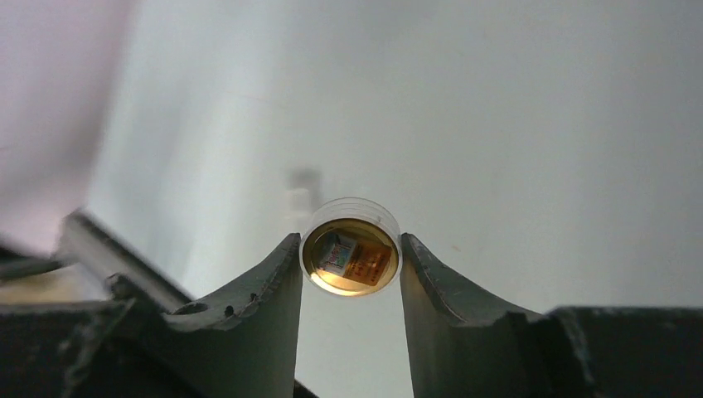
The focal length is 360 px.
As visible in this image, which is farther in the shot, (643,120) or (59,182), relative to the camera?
(59,182)

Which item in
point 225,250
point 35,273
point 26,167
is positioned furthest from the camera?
point 26,167

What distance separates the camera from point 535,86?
0.33 metres

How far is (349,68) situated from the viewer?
41.9cm

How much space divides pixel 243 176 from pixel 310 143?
0.378 feet

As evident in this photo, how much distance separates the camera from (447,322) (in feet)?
0.25

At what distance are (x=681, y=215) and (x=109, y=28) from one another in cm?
84.1

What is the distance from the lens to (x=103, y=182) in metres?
0.64

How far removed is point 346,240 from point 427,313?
0.154 ft

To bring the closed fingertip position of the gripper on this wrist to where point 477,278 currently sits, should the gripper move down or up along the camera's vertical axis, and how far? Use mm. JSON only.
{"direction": "down", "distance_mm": 59}

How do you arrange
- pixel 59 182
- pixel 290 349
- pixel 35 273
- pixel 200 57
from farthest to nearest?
1. pixel 59 182
2. pixel 200 57
3. pixel 35 273
4. pixel 290 349

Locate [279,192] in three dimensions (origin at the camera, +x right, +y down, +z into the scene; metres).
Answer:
(-0.096, -0.010, 0.460)

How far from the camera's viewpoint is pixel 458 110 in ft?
1.19

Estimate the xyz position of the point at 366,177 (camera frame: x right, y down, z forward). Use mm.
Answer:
(13, -26, 405)

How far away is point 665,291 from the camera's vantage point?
0.28 meters

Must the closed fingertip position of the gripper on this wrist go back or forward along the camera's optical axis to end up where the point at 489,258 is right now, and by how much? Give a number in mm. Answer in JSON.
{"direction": "forward", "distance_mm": 195}

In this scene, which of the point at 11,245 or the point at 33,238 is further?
the point at 33,238

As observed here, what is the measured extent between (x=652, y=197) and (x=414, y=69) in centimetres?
24.7

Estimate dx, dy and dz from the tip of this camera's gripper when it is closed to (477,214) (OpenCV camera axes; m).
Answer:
(0.122, -0.003, 0.201)

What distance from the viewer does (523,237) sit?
0.33m

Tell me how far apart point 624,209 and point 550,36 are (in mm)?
168

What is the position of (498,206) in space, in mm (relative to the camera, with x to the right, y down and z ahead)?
(139, 6, 342)

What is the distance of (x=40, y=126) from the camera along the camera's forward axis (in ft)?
1.98

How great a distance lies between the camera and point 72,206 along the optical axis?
683 millimetres

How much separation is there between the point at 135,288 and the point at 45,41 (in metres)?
0.42

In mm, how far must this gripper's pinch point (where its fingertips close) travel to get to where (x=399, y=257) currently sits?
22

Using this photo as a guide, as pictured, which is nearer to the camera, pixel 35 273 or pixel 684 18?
pixel 35 273
